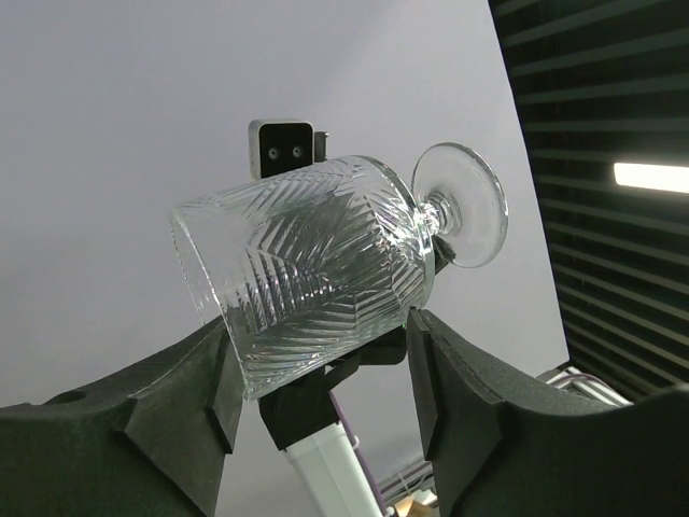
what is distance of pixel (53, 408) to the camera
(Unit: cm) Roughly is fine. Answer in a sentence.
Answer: It's roughly 6 centimeters from the lens.
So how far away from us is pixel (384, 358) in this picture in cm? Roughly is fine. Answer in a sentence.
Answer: It's about 37 centimeters away.
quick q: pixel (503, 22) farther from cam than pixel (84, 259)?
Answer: yes
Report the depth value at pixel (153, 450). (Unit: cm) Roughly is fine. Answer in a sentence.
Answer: It's roughly 7 centimeters from the lens.
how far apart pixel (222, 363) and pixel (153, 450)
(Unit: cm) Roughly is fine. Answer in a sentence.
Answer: My estimate is 4 centimeters.
